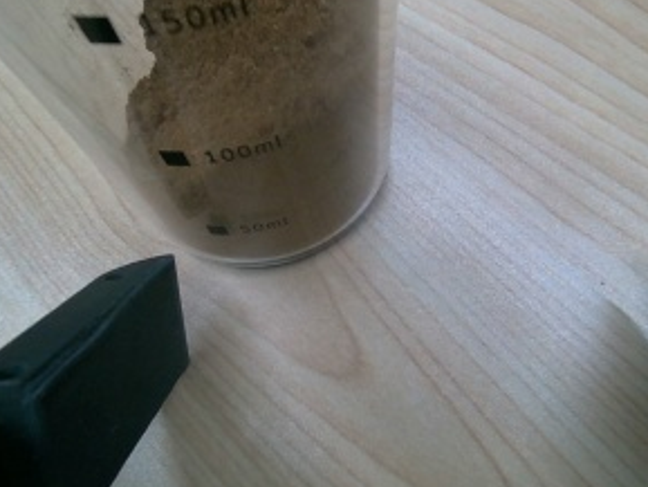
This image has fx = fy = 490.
Prompt: Report the depth value at the surface at (90,324).
Response: 65 mm

Prompt: How far are the jar at pixel (258,106) and the surface at (169,146) from each other?
Response: 14 mm

Prompt: Compute the depth of the jar at pixel (258,106) in camera coordinates.
Response: 64 mm

Prompt: Camera distance of the surface at (149,414)?
Response: 76 mm

Prompt: what is distance of the surface at (265,378) to the camera
Response: 99 mm

Prompt: Estimate the true distance between the surface at (90,324) and the surface at (265,378).
Response: 42 mm

Prompt: Depth reading at the surface at (169,146)?
Response: 69 mm

